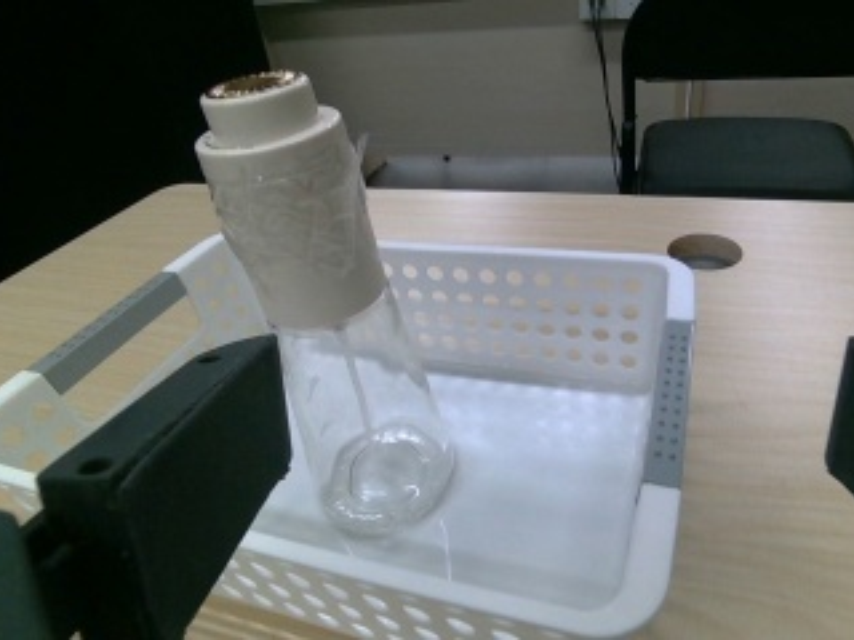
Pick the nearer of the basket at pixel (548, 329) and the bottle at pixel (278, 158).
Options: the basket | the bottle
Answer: the bottle
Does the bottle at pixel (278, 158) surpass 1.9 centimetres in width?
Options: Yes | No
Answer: Yes
